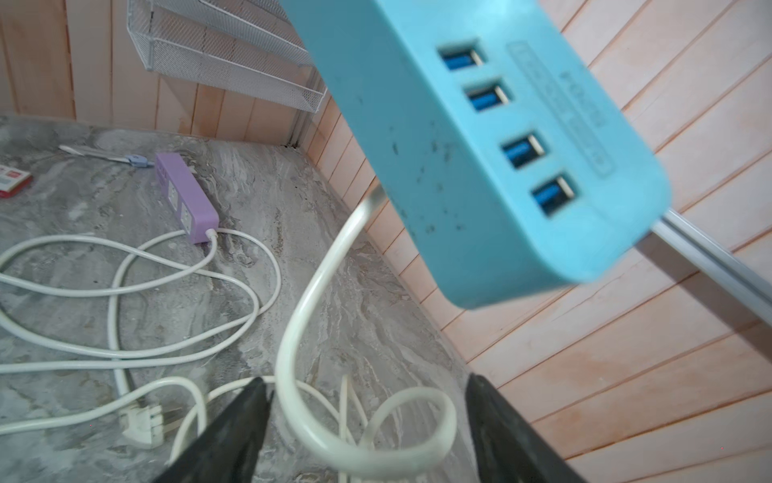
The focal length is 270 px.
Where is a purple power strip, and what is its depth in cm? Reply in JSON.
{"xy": [194, 210], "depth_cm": 38.2}
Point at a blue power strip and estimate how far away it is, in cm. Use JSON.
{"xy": [524, 180], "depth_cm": 5.2}
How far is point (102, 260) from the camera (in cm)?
33.3
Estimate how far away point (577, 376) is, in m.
0.459
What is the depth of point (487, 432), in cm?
8.0
